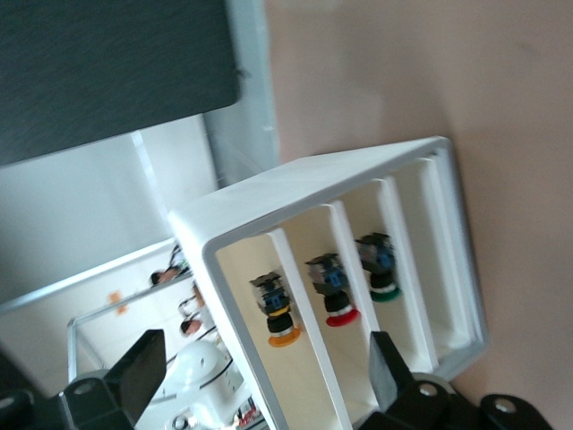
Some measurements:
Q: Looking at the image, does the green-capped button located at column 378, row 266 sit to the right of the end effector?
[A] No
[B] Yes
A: B
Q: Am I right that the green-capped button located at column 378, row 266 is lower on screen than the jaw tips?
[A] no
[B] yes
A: A
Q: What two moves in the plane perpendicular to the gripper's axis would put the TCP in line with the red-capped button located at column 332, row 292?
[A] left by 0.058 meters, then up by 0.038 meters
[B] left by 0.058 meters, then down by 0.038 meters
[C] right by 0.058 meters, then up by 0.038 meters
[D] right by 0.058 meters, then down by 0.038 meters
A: D
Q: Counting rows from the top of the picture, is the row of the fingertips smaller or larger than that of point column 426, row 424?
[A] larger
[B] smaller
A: B
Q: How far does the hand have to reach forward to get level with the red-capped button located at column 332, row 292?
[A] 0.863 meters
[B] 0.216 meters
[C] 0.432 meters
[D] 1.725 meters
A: B
